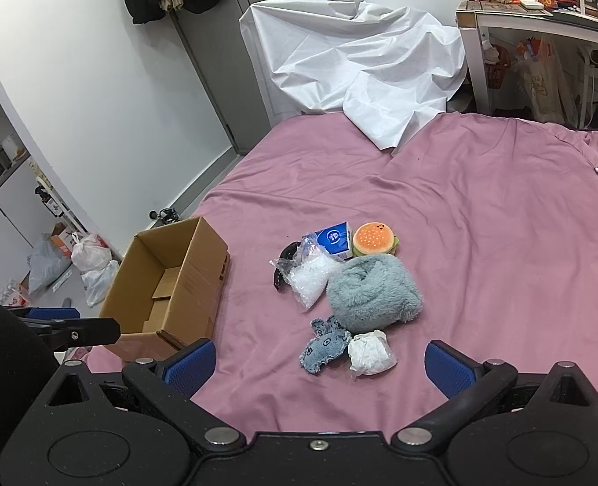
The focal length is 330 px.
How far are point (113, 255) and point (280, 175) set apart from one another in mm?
1231

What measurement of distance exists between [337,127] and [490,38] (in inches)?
25.11

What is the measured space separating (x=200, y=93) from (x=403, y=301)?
1.763 m

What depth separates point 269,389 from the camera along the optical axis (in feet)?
1.136

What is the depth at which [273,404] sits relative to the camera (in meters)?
0.333

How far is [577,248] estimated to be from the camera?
0.320 m

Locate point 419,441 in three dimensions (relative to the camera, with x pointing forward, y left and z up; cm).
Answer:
(5.1, -2.3, -3.8)

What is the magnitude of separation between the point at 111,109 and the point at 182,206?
66.7 centimetres

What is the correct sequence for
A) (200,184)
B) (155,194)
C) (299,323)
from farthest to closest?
(200,184) → (155,194) → (299,323)

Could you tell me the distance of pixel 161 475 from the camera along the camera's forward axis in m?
0.041

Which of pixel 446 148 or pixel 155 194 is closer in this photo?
pixel 446 148

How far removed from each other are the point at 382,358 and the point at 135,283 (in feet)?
1.404

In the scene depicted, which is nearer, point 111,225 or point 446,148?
point 446,148

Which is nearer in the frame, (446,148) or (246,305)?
(246,305)

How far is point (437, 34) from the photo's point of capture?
0.655 m

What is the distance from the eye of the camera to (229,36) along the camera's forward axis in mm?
1355

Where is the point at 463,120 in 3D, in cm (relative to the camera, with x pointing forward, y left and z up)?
(57.8, -33.1, 25.6)

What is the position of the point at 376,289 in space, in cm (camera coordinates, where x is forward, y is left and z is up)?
(31.9, -7.7, -4.6)

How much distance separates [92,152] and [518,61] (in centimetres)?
169.8

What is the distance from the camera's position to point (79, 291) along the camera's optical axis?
1.555 meters

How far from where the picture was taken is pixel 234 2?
1186 millimetres

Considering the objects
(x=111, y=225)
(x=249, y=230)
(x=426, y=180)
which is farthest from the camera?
(x=111, y=225)

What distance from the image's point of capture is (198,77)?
64.35 inches
